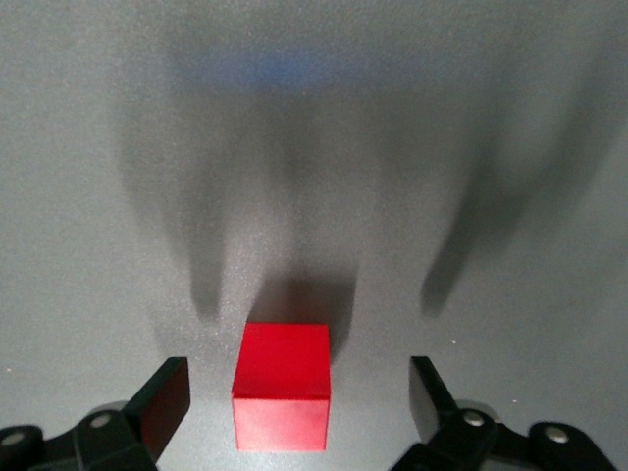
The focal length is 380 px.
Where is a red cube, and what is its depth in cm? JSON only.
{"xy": [282, 383], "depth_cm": 13.3}
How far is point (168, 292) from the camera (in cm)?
14.9
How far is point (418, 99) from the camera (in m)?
0.114
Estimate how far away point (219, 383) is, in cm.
17.5
